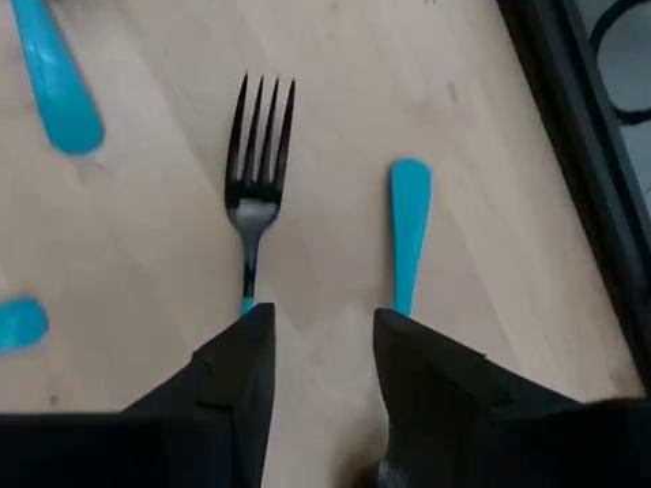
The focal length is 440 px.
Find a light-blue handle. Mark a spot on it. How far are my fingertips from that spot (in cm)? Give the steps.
Where the fingertips would meet: pixel (326, 321), depth ≈ 10.9 cm
Light-blue handle: pixel (67, 108), depth ≈ 17.4 cm
Forward = object depth − fingertip depth = 17.4 − 10.9 = 6.5 cm
Right of the fingertips ≈ -9.6 cm
Down from the fingertips ≈ -7.3 cm
Distance = √(forward² + right² + down²) = √(6.5² + (-9.6)² + (-7.3)²) = 13.7 cm
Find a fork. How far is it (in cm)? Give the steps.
Pixel: (255, 183)
Opposite edges: (224, 191), (281, 198)
Size in pixels = √((281 − 224)² + (198 − 191)²) = 57 px
Physical size ≈ 2.5 cm
Distance = focal length × physical size ÷ size in pixels = 440 × 2.5 ÷ 57 = 19.3 cm
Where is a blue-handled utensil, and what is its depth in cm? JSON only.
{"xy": [6, 326], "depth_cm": 18.1}
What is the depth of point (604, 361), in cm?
24.4
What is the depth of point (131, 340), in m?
0.195
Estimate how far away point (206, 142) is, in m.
0.190
